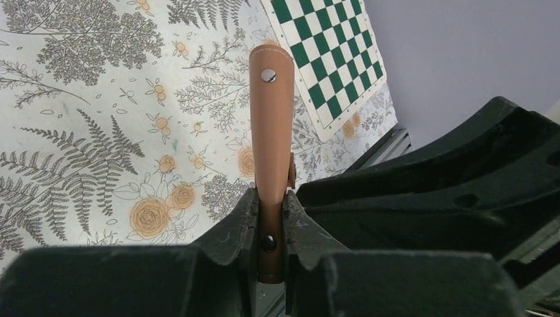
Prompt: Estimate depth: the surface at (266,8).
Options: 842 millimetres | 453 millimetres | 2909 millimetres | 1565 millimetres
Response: 453 millimetres

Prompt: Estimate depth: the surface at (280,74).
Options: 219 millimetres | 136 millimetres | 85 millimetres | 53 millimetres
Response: 136 millimetres

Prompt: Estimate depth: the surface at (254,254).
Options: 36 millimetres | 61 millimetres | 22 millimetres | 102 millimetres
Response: 102 millimetres

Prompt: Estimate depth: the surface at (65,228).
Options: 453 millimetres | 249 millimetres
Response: 249 millimetres

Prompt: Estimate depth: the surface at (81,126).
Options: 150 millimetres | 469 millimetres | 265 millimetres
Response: 265 millimetres

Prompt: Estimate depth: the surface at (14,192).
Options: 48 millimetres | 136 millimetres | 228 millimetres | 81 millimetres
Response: 228 millimetres

